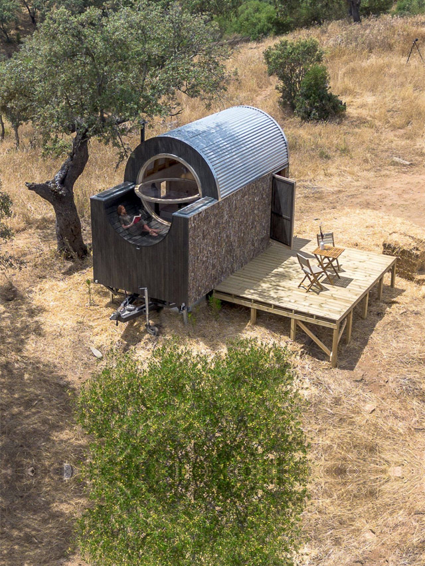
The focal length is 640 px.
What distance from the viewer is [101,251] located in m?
15.3

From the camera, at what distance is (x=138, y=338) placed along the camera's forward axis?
1456 centimetres

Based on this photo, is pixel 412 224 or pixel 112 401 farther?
pixel 412 224

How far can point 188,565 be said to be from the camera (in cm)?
711

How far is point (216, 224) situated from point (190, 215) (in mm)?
1194

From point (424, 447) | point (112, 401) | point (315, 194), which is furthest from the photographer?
point (315, 194)

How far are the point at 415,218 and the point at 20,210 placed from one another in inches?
497

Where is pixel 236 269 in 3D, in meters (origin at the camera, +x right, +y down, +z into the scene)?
(0.60, -0.35, 15.98)

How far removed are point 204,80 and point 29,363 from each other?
833cm

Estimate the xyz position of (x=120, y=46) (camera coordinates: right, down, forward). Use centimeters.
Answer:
(-218, -560, 1524)

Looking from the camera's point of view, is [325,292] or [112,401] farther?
[325,292]

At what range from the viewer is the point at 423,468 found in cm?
1109

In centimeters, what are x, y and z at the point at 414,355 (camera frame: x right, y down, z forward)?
(439, 157, 1395)

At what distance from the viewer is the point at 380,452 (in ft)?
37.6

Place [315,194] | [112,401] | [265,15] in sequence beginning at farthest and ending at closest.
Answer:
[265,15] → [315,194] → [112,401]

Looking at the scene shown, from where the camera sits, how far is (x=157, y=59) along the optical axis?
670 inches

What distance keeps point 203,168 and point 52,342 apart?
17.0 ft

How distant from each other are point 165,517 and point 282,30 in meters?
40.8

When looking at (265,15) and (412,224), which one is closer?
(412,224)

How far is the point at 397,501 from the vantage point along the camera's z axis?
10.5 m

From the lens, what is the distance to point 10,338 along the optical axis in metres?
14.6

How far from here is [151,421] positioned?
7.82m

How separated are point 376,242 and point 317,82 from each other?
41.1 ft
